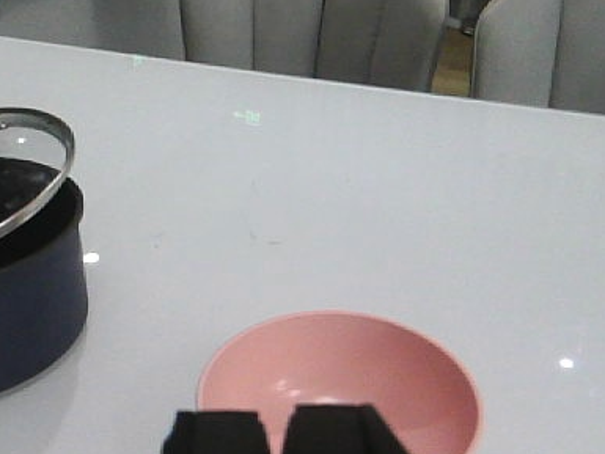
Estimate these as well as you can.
(1) How far from the camera would you say the surface at x=77, y=281 is, in cm?
Solution: 46.1 centimetres
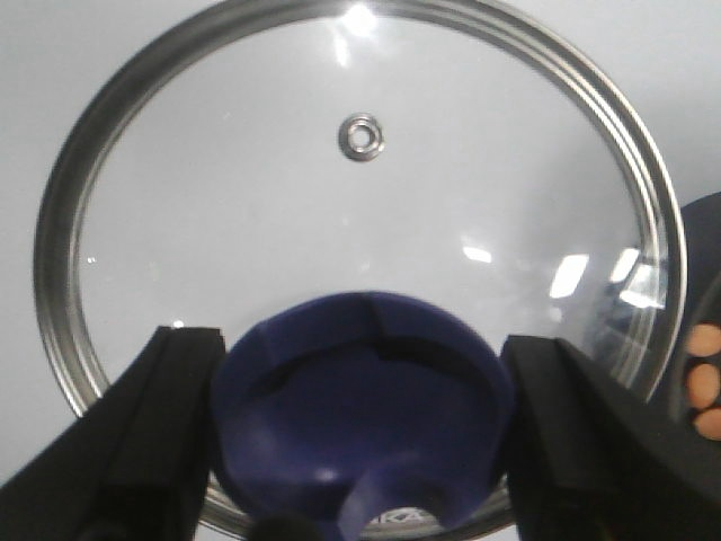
(2) How far from the camera would you say the surface at x=693, y=409 is, in cm?
Solution: 29.5 centimetres
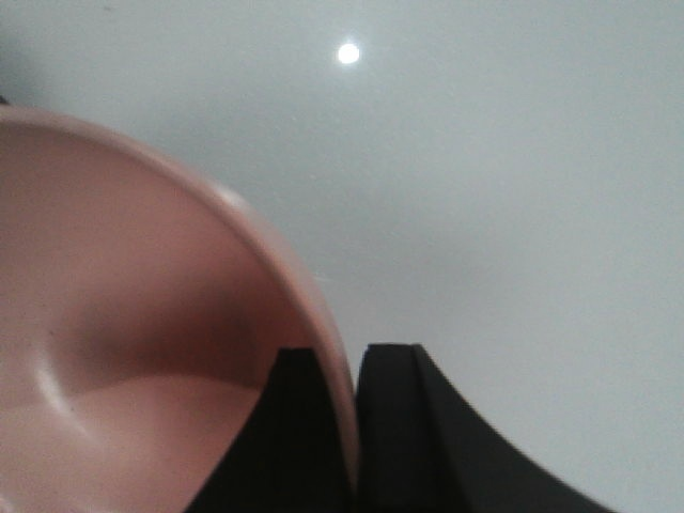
(3) How far from the camera would you say the surface at x=186, y=40 is, in cm?
Solution: 30.1 centimetres
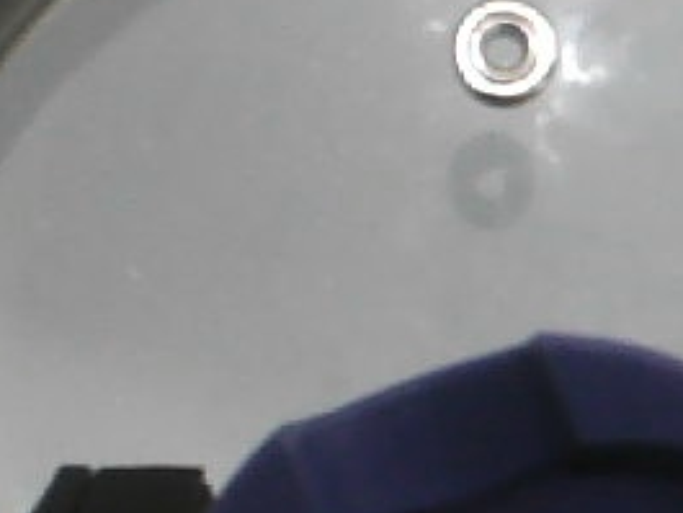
(4) How far from the camera would you say the surface at x=527, y=442 is, in cm?
Solution: 8.5 centimetres
